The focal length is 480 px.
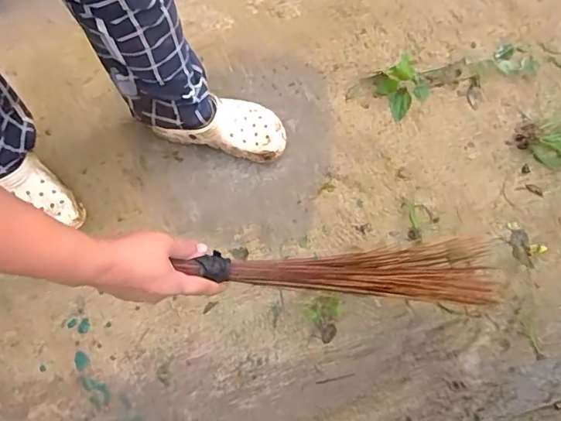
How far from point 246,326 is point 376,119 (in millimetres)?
475

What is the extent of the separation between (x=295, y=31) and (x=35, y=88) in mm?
554

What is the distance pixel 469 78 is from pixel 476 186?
23.2 cm

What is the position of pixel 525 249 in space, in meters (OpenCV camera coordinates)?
(0.446, 0.071, 0.878)

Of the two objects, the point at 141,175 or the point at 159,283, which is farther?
the point at 141,175

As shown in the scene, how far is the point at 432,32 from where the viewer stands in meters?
1.010

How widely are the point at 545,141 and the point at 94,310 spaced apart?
90.5 centimetres

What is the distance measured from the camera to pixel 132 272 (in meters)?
0.479

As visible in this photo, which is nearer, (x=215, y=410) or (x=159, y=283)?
(x=159, y=283)

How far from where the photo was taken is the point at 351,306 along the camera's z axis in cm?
86.6

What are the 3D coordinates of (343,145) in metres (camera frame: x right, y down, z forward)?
(0.123, -0.127, 0.945)

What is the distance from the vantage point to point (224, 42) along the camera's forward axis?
1.027m

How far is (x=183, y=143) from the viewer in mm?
950

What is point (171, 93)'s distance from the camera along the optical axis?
823 millimetres

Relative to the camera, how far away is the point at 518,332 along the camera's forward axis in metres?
0.843

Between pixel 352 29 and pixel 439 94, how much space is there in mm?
231

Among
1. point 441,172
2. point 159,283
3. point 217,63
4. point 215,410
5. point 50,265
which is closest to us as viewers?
point 50,265

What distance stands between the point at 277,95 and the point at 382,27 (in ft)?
0.894

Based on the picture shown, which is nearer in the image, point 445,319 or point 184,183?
point 445,319

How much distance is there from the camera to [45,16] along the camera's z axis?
1.049 m

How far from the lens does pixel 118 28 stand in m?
0.655

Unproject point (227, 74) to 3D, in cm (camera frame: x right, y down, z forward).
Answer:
(-10.9, -28.3, 100.3)

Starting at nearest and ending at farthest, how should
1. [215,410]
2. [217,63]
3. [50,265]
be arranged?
[50,265] → [215,410] → [217,63]
